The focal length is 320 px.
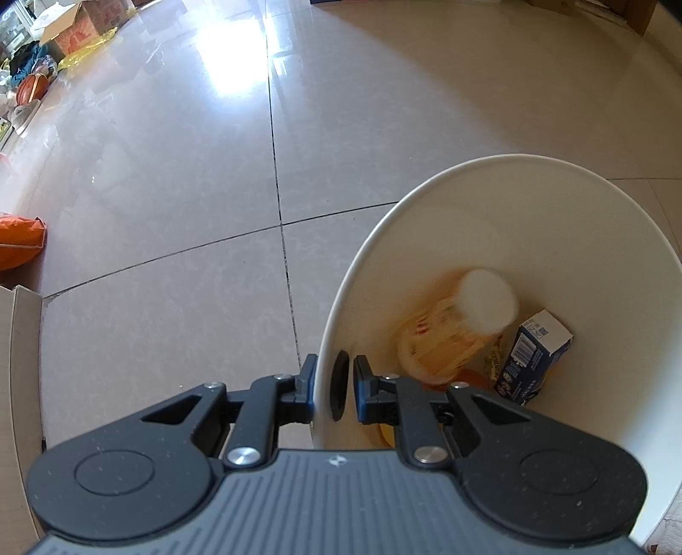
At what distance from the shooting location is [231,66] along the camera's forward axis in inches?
23.20

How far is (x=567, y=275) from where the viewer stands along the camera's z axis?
0.186 metres

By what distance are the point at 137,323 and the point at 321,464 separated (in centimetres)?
45.4

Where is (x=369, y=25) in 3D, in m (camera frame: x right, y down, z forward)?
(0.087, -0.667, 0.605)

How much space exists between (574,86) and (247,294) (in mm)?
915

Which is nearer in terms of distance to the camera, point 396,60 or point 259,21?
point 396,60

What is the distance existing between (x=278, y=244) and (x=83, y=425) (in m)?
0.449

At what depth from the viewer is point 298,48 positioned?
1.925 ft

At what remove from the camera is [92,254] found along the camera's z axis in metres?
0.470

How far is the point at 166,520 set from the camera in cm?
4.1

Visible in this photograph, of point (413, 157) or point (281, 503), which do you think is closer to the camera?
point (281, 503)

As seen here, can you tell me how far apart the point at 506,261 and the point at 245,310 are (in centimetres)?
31.5

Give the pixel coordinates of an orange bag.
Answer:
[19, 240]

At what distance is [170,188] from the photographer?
492 millimetres

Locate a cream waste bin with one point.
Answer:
[533, 204]

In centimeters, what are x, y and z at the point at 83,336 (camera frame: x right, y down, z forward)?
(-42.8, 8.3, 41.1)

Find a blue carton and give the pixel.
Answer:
(533, 354)

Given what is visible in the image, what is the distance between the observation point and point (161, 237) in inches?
18.20

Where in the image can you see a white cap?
(487, 301)

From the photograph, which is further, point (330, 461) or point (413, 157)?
point (413, 157)

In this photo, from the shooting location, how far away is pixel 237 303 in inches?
16.01
